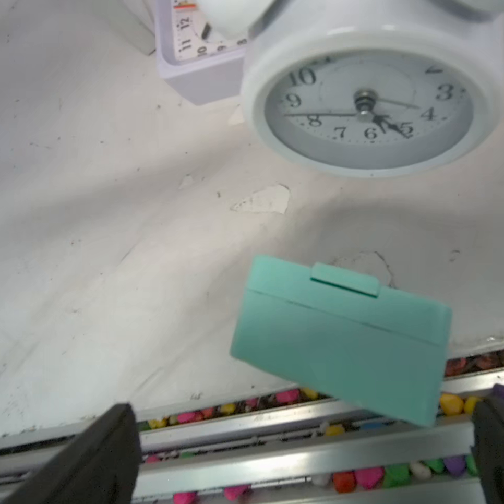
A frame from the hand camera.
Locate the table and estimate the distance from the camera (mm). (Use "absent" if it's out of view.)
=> column 26, row 186, 242 mm
